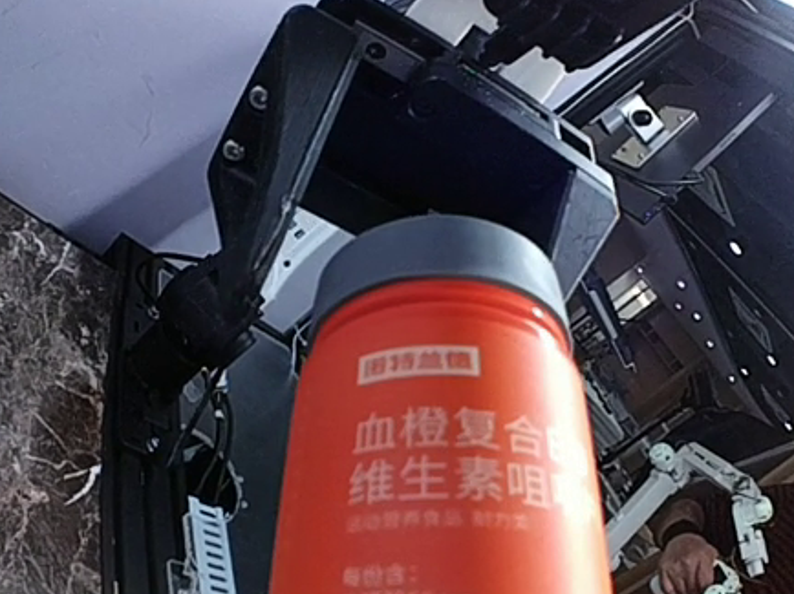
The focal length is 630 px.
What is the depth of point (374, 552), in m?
0.07
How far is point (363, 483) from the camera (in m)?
0.08
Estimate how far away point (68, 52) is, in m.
0.52
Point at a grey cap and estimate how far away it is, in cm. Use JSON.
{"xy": [434, 245], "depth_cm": 10.6}
